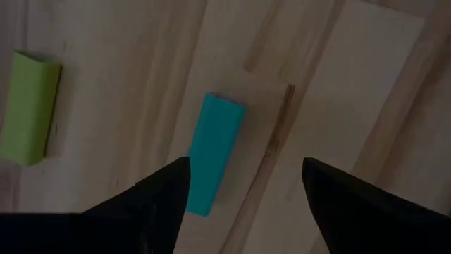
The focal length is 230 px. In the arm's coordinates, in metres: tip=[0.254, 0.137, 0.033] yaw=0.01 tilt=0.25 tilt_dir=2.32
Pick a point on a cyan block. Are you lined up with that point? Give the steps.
Cyan block: pixel (214, 150)
Spot straight below the gripper: (253, 150)
Gap right in the image ≈ -0.021 m
Gap up in the image ≈ 0.003 m
Image right, in the arm's axes = (cos(yaw), sin(yaw)) = (cos(0.01), sin(0.01)) = (1.000, 0.010)
Image up, in the arm's axes = (-sin(yaw), cos(yaw)) = (-0.010, 1.000)
Move = gap right * image right + gap up * image up = -0.021 * (1.000, 0.010) + 0.003 * (-0.010, 1.000) = (-0.021, 0.003) m
Goal = tip + move = (0.254, 0.137) + (-0.021, 0.003) = (0.233, 0.140) m
Distance to move = sqrt((-0.021)^2 + 0.003^2) = 0.021 m
Lined up (within 0.02 m)? 0.021 >= 0.02, so no
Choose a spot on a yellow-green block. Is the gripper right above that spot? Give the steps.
Yellow-green block: pixel (28, 107)
Spot straight below the gripper: (253, 150)
Gap right in the image ≈ -0.144 m
Gap up in the image ≈ 0.027 m
Image right, in the arm's axes = (cos(yaw), sin(yaw)) = (cos(0.01), sin(0.01)) = (1.000, 0.010)
Image up, in the arm's axes = (-sin(yaw), cos(yaw)) = (-0.010, 1.000)
Move = gap right * image right + gap up * image up = -0.144 * (1.000, 0.010) + 0.027 * (-0.010, 1.000) = (-0.144, 0.026) m
Goal = tip + move = (0.254, 0.137) + (-0.144, 0.026) = (0.110, 0.163) m
Distance to move = sqrt((-0.144)^2 + 0.026^2) = 0.146 m
Lined up (within 0.02 m)? 0.146 >= 0.02, so no
